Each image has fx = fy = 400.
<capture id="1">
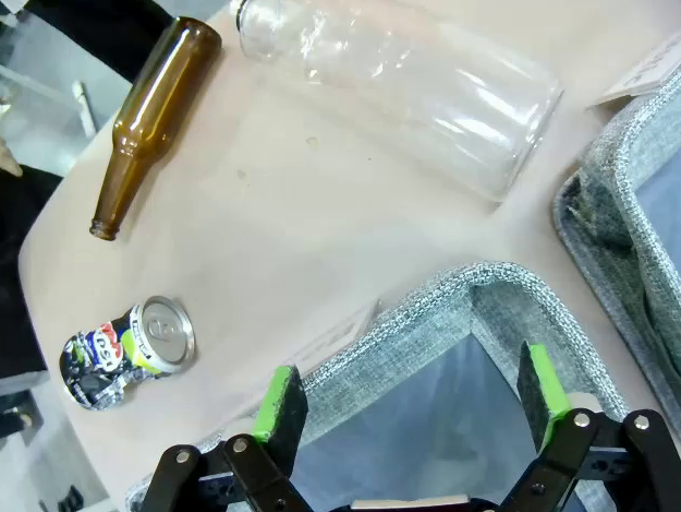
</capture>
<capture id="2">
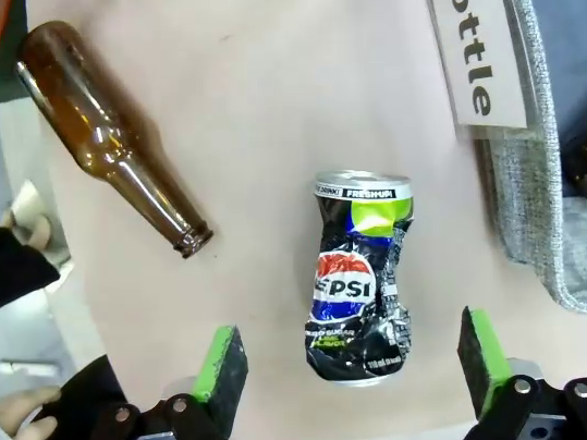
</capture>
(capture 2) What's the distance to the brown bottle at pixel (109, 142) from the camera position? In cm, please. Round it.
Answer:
22cm
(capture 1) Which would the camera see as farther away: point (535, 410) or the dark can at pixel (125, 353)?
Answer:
the dark can at pixel (125, 353)
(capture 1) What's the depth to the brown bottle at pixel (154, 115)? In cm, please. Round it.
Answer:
27cm
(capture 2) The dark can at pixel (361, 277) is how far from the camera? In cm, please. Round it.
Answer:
22cm
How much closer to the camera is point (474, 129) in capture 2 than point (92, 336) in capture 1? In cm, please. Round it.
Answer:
4cm
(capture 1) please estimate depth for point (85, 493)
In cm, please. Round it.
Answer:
157cm
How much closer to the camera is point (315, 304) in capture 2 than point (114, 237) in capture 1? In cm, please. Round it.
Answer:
7cm
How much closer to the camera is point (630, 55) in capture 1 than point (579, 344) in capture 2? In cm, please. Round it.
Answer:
4cm
